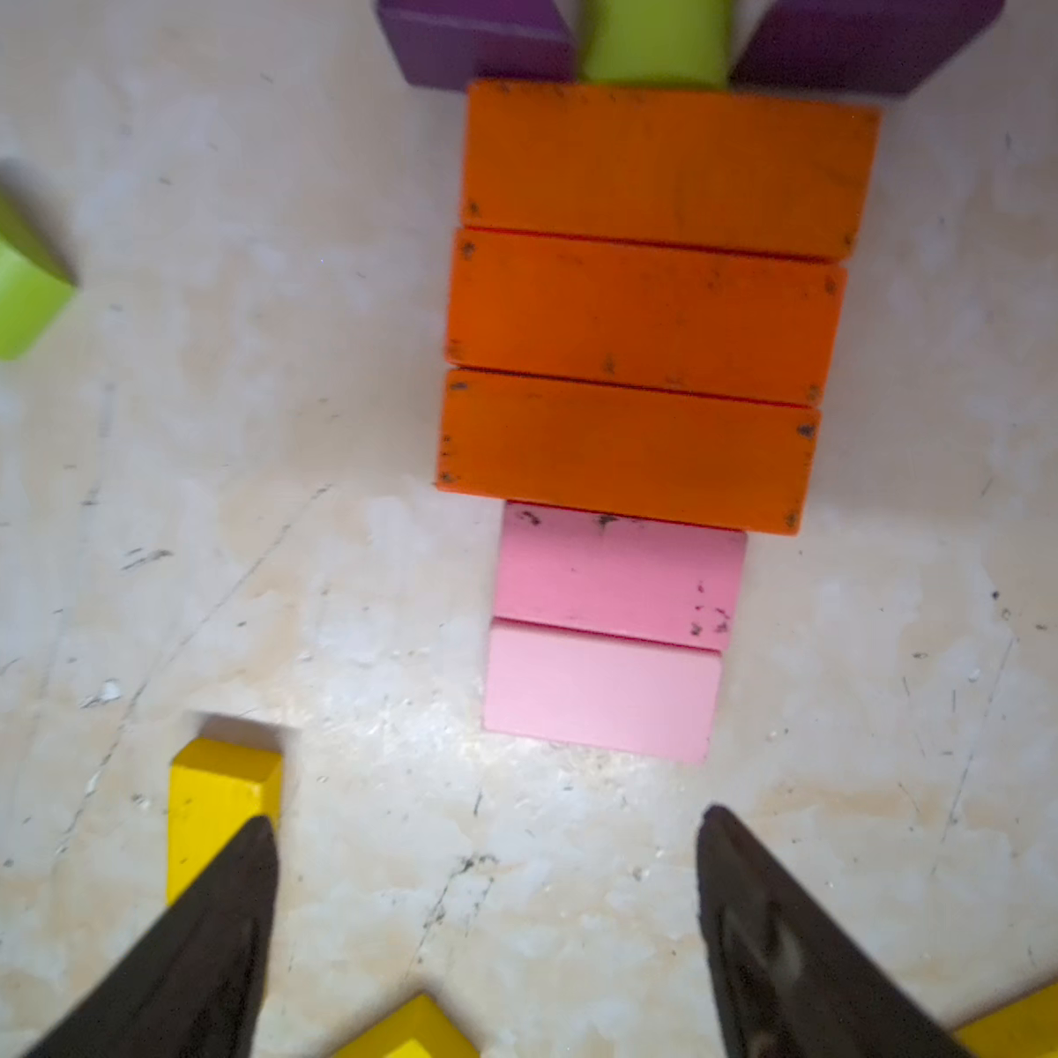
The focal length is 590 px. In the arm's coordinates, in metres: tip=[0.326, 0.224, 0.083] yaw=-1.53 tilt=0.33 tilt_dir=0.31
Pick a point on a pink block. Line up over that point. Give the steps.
Pink block: pixel (580, 689)
Where the gripper would land: (499, 689)
Error right in the picture ≈ 0.022 m
Error up in the picture ≈ 0.001 m
Picture right, in the arm's axes = (cos(yaw), sin(yaw)) = (cos(-1.53), sin(-1.53)) = (0.041, -0.999)
Picture up, in the arm's axes = (-sin(yaw), cos(yaw)) = (0.999, 0.041)
Move = error right × picture right + error up × picture up = 0.022 × (0.041, -0.999) + 0.001 × (0.999, 0.041) = (0.002, -0.022) m
Goal = tip + move = (0.326, 0.224) + (0.002, -0.022) = (0.328, 0.202) m
Distance to move = √(0.002² + (-0.022)²) = 0.022 m
Lined up already (within 0.02 m)? 0.022 ≥ 0.02, so no
